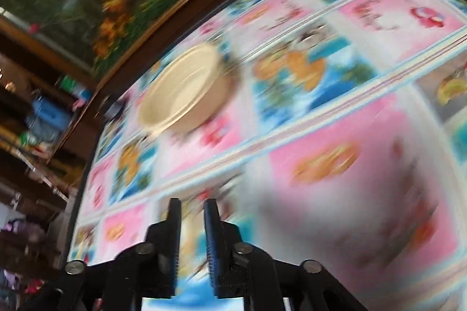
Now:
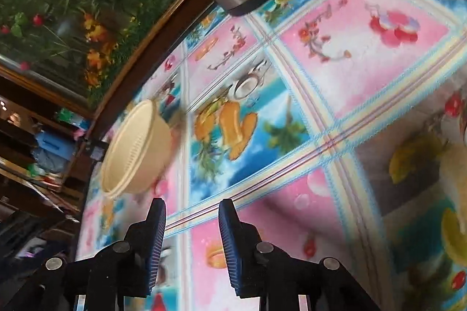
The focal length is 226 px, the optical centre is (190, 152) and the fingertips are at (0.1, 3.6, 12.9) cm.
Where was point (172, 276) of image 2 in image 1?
[244, 204]
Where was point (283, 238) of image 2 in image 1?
[370, 146]
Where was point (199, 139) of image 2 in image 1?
[263, 79]
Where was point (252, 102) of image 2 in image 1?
[319, 52]
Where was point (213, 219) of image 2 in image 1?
[298, 139]
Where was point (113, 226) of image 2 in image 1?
[140, 176]
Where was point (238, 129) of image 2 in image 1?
[309, 69]
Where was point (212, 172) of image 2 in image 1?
[286, 102]
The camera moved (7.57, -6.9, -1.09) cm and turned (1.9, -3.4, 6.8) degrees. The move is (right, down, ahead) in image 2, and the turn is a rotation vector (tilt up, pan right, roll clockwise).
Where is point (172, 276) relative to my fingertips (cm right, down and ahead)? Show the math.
In image 1: (244, 204)
Lens distortion: large, but it mostly cancels out here
Corrected for the turn = (244, 204) rotated by (-1.9, 3.4, -6.8) degrees = (265, 205)
Shift in x = 265 − 172 = 93 px
Pixels from centre = 265 − 190 = 75 px
Depth = (focal length × move right − pixels from centre × move ahead) ÷ shift = (226 × 7.57 − 75 × (-1.09)) ÷ 93 = (1710.82 − (-81.75)) ÷ 93 = 1792.57 ÷ 93 = 19.3 cm
Right of the camera ≈ -1.7 cm
Down from the camera ≈ 12.0 cm
Offset = (right, down, depth) − fingertips = (-1.7, 12.0, 19.3) − (0.1, 3.6, 12.9) = (-1.8, 8.4, 6.4) cm
Would the fingertips close on that exact spot? no
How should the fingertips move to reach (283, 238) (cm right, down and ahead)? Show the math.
In image 1: (370, 146)
Lens distortion: too large to triangulate
Depth ≈ 12.0 cm
Right of the camera ≈ 5.6 cm
Down from the camera ≈ 5.2 cm
Offset = (right, down, depth) − fingertips = (5.6, 5.2, 12.0) − (0.1, 3.6, 12.9) = (5.5, 1.6, -0.9) cm
Would the fingertips close on that exact spot? no
